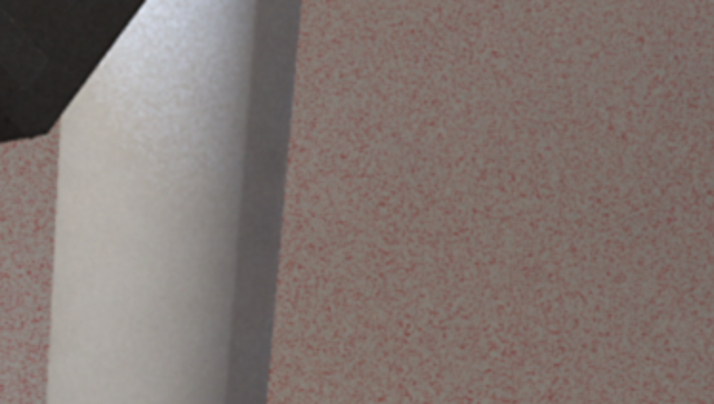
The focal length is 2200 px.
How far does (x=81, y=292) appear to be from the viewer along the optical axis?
0.596 metres

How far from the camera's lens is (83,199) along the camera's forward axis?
58.8 centimetres

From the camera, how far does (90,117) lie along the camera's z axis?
0.579 m

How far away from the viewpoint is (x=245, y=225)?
1.937 ft

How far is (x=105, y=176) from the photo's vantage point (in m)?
0.581

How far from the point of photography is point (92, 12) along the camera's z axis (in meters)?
0.320

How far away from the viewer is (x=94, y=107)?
577mm
